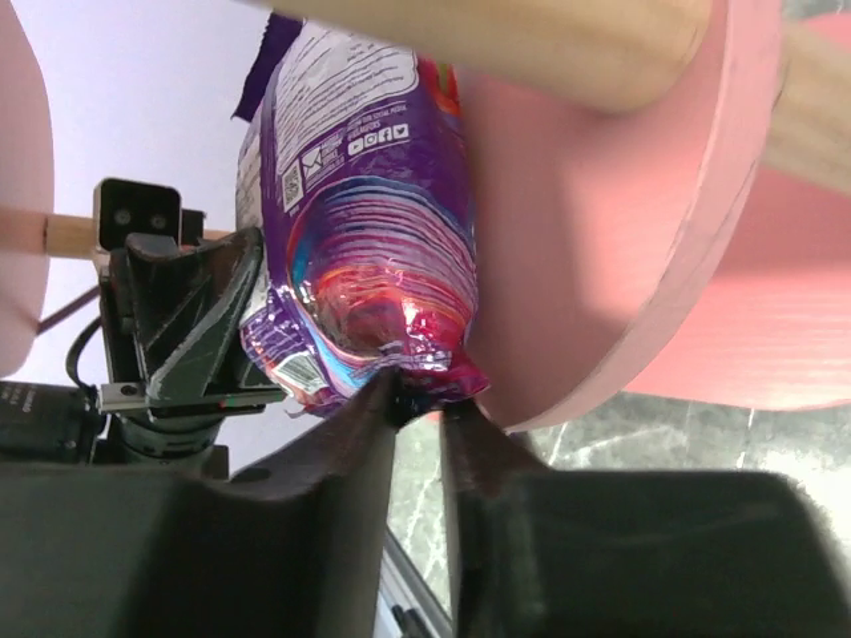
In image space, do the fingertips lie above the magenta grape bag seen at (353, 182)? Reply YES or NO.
NO
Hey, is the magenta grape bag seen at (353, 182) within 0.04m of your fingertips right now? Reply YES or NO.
NO
